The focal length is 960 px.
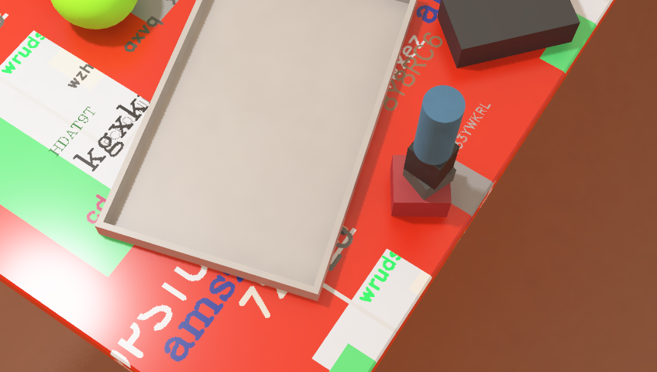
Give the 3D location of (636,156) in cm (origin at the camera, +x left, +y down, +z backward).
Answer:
(-60.9, -5.9, -189.1)

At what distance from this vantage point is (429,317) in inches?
68.79

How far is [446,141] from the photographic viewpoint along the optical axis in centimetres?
69.1

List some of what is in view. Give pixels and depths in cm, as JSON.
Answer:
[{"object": "cylinder", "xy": [438, 124], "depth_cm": 66.7}]

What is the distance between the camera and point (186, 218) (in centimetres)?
79.5

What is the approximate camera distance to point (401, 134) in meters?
0.834

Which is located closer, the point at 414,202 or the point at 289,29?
the point at 414,202

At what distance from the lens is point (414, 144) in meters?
0.722

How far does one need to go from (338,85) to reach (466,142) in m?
0.124

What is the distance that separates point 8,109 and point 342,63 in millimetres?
297

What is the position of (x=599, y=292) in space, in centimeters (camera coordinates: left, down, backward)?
(-50.2, 19.8, -177.2)

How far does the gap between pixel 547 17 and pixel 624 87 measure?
3.877 feet

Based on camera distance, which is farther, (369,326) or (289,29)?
(289,29)

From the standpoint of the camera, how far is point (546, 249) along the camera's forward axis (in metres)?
1.806

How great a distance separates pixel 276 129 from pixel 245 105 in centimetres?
3.7

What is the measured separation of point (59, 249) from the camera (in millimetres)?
785

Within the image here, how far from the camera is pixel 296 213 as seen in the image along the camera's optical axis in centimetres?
79.8

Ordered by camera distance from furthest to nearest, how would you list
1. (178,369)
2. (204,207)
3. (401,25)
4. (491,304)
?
1. (491,304)
2. (401,25)
3. (204,207)
4. (178,369)
